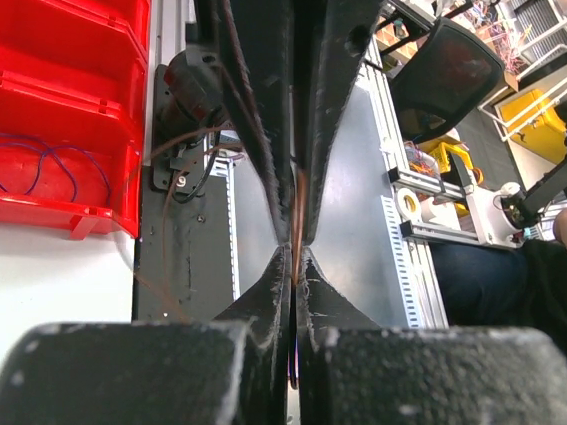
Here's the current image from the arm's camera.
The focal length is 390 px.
### Distance from camera: which is greater, pixel (564, 258) or pixel (333, 65)?
Pixel (564, 258).

### Depth of pixel (491, 128) from the viewer? No need to be exact. Say it as you would aloud.
Three hundred eighty-four centimetres.

### depth of pixel (314, 353)
No need to be exact. Say it as you would aloud.
Five centimetres.

### From the camera's point of view, is pixel (3, 210) or pixel (113, 253) farther away?
Pixel (113, 253).

